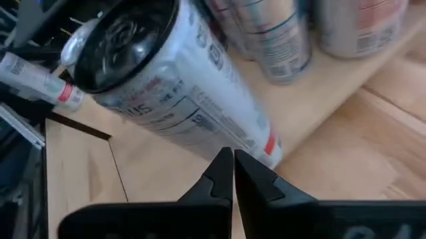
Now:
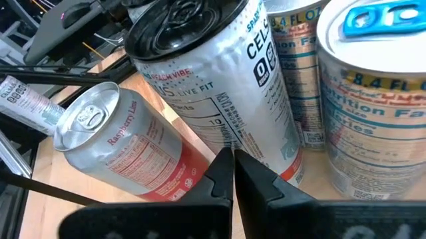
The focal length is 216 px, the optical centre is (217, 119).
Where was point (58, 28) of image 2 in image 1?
[38, 13]
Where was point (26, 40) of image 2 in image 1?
[4, 36]
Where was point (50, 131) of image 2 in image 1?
[53, 98]
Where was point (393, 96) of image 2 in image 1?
out of view
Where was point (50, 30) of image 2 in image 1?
[29, 17]
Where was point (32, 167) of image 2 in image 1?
[45, 136]
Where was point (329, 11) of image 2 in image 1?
out of view
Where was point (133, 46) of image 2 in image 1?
moved
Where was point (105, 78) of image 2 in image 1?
hidden
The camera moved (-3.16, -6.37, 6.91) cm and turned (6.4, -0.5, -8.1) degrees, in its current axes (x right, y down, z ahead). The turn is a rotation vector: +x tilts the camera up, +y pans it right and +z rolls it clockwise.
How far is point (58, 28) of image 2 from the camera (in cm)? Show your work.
In image 1: (38, 13)
Lens distortion: small
Corrected for the turn = (38, 13) rotated by (-6.4, 0.5, 8.1) degrees = (64, 20)
Shift in y = 20 - 28 = -8 px, too small to triangulate
Estimated depth ~ 80.0 cm
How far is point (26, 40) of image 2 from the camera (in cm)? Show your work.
In image 1: (4, 36)
Lens distortion: small
Corrected for the turn = (4, 36) rotated by (-6.4, 0.5, 8.1) degrees = (28, 36)
Shift in y = 36 - 40 = -4 px, too small to triangulate
Estimated depth ~ 236.6 cm
